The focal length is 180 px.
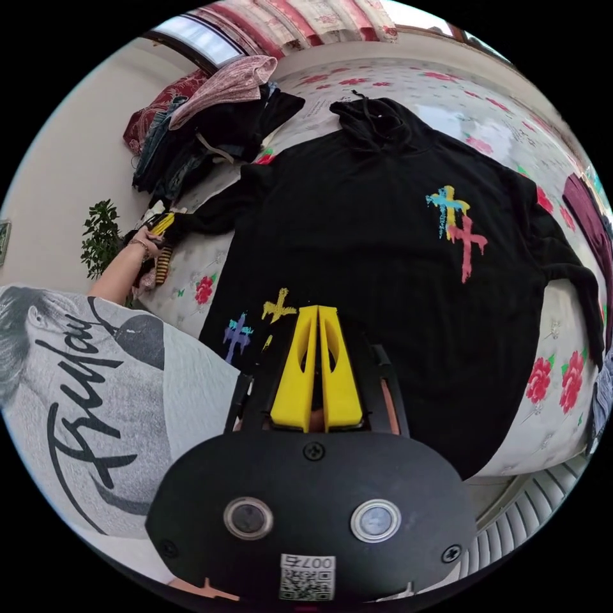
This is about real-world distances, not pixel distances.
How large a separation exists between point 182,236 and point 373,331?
2.408 ft

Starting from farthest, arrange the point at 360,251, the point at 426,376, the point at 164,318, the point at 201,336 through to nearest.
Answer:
the point at 164,318
the point at 201,336
the point at 360,251
the point at 426,376

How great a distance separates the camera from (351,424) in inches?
2.25

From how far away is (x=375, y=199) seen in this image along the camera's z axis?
0.270 metres

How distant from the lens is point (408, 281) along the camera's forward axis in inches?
9.29

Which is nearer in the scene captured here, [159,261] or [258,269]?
[258,269]

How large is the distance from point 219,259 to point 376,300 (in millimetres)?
398

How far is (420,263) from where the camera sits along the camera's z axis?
9.07 inches

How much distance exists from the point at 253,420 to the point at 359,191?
1.215ft

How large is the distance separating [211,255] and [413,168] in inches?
21.15

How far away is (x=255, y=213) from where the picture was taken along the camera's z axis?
0.371 meters

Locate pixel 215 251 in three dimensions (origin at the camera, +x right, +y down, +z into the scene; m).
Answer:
(-0.257, -0.171, 0.443)

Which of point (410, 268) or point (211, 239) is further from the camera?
point (211, 239)

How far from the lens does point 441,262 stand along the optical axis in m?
0.217

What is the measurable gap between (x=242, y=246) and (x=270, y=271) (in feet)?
0.337

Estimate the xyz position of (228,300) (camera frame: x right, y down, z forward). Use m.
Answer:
(-0.173, -0.028, 0.367)

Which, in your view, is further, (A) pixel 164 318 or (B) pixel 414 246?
(A) pixel 164 318

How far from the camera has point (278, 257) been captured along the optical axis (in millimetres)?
331

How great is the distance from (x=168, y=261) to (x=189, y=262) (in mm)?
176

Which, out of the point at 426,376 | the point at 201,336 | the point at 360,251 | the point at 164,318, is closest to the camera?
the point at 426,376

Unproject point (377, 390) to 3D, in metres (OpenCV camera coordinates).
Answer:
(0.028, 0.031, 0.066)

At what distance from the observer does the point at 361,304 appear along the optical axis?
0.260 metres

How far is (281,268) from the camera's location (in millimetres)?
325
